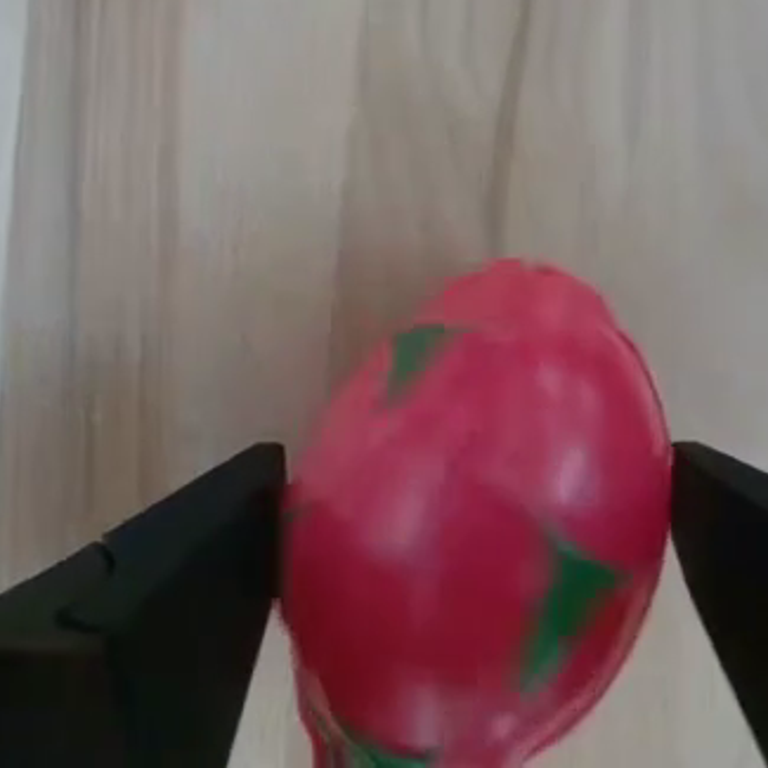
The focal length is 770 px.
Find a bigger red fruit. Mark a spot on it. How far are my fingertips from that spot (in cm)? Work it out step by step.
Where the fingertips would meet: at (483, 483), depth ~ 11.0 cm
Bigger red fruit: at (478, 495), depth ~ 8.2 cm
Ahead = object depth - fingertip depth = 8.2 - 11.0 = -2.8 cm
Right of the fingertips ~ -0.3 cm
Down from the fingertips ~ -0.4 cm
Straight-line distance = sqrt(ahead**2 + right**2 + down**2) = sqrt((-2.8)**2 + (-0.3)**2 + (-0.4)**2) = 2.8 cm
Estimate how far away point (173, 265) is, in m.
0.113
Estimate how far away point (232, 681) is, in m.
0.085
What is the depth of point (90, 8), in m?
0.107
